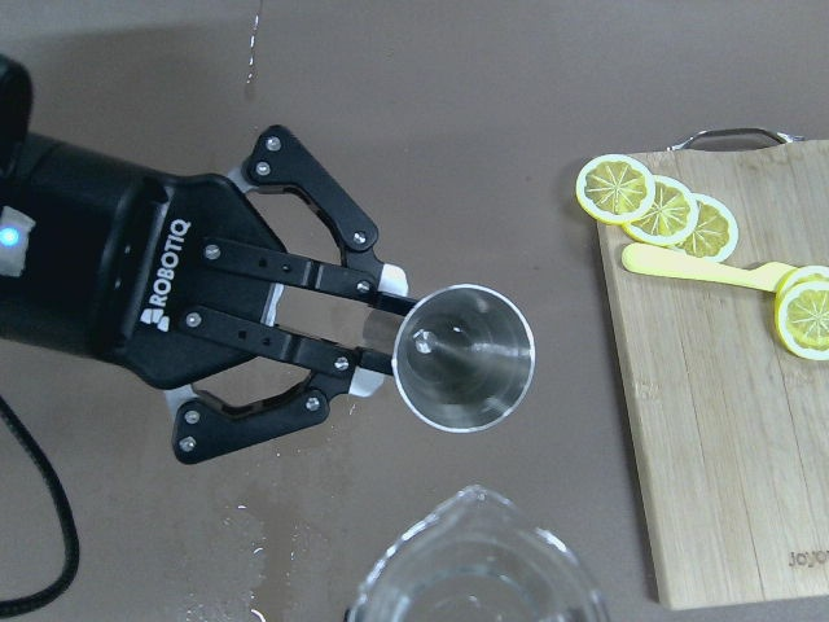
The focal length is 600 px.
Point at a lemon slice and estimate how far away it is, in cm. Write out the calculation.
Pixel: (614, 184)
Edges: (575, 189), (654, 189)
Span in the image = 654 − 575 = 79 px
True span ≈ 5.8 cm
Depth = focal length × true span / span in the image = 600 × 5.8 / 79 = 44.1 cm
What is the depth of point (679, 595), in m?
0.394
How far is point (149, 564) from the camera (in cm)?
41.2
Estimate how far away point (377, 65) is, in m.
0.507
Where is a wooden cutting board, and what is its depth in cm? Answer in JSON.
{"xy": [729, 411], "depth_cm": 42.3}
